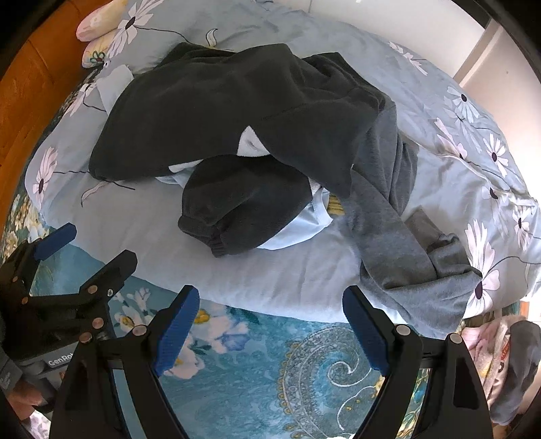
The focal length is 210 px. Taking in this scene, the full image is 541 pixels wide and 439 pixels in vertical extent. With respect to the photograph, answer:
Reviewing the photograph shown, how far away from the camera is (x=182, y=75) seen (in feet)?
0.828

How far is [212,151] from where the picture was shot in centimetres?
21.4

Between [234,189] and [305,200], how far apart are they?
0.077 m

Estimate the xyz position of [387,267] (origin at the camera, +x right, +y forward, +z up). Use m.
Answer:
(0.148, 0.225, -0.045)

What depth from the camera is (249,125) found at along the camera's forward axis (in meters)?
0.198

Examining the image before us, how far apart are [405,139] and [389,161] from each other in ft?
0.259

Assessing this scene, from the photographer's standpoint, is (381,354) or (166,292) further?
(166,292)

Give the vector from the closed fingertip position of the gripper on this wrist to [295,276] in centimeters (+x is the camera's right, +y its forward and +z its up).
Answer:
(3.2, 12.4, -2.0)

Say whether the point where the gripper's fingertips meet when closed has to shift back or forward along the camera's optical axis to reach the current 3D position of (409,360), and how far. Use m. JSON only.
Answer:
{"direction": "back", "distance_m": 0.080}

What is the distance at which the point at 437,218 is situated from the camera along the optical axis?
28.2cm

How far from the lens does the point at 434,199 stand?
0.285 metres

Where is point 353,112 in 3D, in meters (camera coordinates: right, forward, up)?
(0.103, 0.206, 0.142)

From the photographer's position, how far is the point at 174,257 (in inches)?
9.98

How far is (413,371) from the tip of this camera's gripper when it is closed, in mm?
98

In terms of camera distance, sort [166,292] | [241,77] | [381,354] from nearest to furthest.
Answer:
[381,354]
[241,77]
[166,292]

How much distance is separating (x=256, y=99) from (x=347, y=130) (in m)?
0.110

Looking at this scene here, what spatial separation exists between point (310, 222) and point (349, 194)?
0.201 ft

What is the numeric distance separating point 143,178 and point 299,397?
427 millimetres

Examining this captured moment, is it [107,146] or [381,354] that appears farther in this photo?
[107,146]

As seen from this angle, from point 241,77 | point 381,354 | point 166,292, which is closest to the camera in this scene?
point 381,354

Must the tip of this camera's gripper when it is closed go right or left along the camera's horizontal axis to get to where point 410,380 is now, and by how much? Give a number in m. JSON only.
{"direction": "right", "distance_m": 0.044}

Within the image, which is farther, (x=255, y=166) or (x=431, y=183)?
(x=431, y=183)

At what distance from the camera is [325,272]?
0.831 feet

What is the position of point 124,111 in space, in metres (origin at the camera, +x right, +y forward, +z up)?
(-0.244, 0.246, 0.202)

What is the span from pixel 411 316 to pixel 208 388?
31.4 centimetres

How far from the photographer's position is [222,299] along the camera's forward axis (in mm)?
249

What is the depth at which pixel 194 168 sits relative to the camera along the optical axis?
0.238 metres
